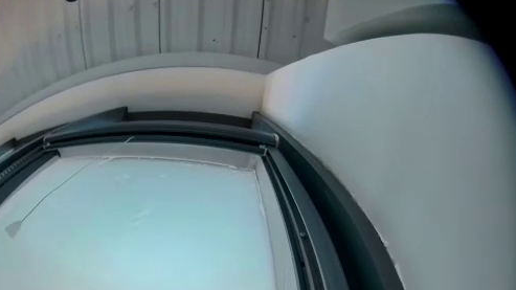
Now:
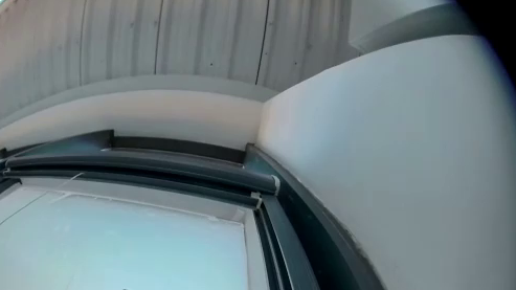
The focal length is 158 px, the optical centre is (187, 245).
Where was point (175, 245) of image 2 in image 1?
[210, 181]
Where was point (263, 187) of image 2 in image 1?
[267, 141]
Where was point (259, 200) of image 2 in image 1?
[264, 149]
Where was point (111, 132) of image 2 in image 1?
[125, 109]
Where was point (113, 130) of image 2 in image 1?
[127, 107]
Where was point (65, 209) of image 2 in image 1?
[116, 167]
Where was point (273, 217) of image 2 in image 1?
[274, 157]
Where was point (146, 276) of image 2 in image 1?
[196, 195]
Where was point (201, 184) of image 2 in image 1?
[224, 140]
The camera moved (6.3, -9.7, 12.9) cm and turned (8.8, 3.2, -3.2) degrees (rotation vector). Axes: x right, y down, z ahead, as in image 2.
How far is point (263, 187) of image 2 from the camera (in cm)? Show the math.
Match in image 1: (267, 141)
Lens distortion: too large to triangulate
Depth by eye ≈ 25.9 cm
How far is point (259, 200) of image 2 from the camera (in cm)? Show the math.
Match in image 1: (264, 149)
Lens distortion: too large to triangulate
Depth by eye ≈ 25.3 cm
